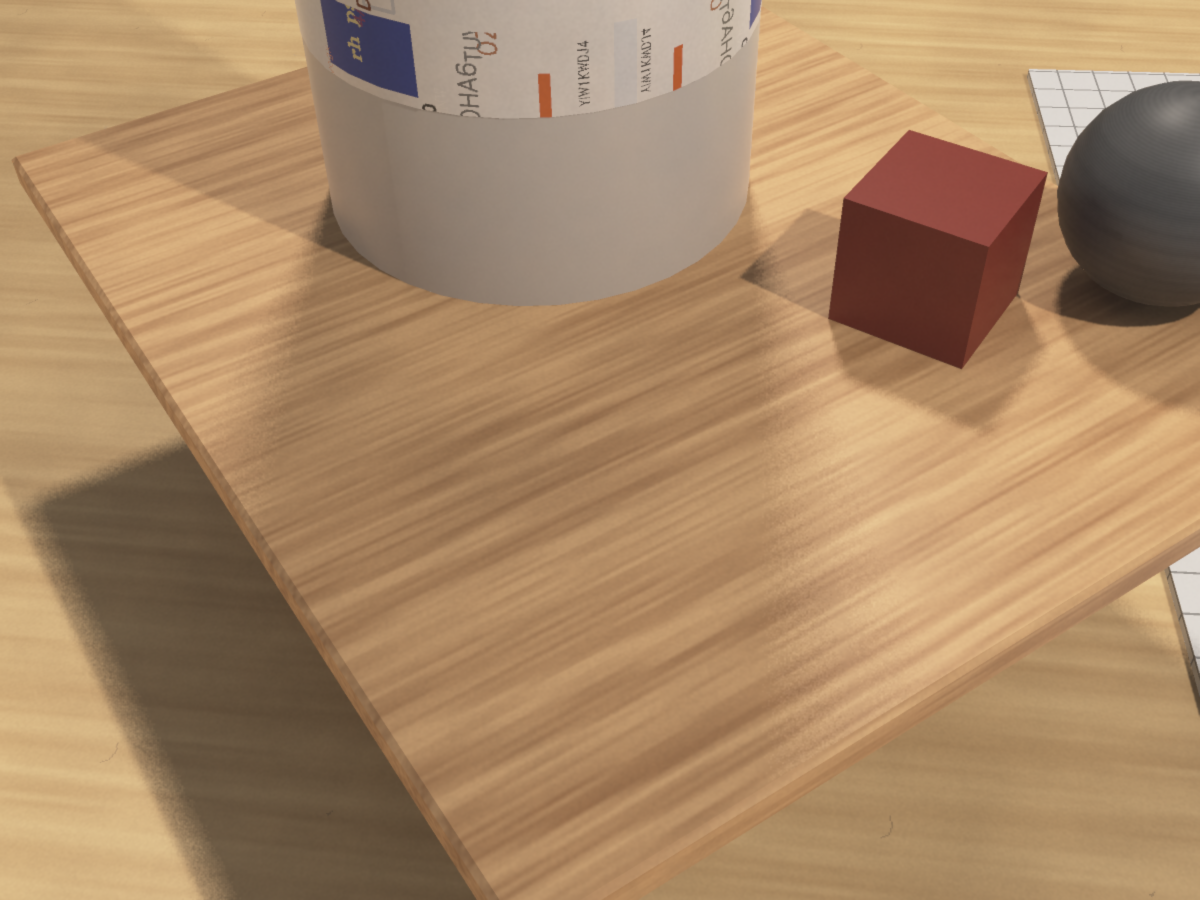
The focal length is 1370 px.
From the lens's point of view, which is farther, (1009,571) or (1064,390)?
(1064,390)

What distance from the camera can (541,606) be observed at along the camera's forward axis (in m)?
0.21

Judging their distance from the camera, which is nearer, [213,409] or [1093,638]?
[213,409]

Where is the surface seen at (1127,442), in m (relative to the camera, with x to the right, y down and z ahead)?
(0.088, -0.001, 0.229)

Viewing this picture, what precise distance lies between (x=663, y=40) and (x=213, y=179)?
11.3 centimetres

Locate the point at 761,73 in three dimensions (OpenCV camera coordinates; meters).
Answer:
(0.038, -0.088, 0.320)

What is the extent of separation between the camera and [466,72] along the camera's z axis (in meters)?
0.23

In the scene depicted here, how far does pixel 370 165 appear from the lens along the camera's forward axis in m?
0.25

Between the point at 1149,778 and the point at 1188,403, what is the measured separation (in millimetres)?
77

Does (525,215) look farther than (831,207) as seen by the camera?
No

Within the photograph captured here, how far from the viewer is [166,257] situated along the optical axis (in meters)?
0.27

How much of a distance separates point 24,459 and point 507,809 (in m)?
0.20

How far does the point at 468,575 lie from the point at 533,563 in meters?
0.01

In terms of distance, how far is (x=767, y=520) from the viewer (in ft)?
0.71

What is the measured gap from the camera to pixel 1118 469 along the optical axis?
0.736ft

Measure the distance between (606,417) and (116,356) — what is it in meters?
0.18

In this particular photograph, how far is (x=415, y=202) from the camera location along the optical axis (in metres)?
0.25

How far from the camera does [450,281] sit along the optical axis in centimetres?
25.8

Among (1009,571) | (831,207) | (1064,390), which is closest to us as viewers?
(1009,571)

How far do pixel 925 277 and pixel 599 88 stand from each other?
6.4 centimetres

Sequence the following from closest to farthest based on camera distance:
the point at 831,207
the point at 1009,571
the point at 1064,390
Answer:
the point at 1009,571 < the point at 1064,390 < the point at 831,207

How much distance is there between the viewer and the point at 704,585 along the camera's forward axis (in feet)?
0.68

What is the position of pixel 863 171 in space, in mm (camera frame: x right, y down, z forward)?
(56, -59, 289)
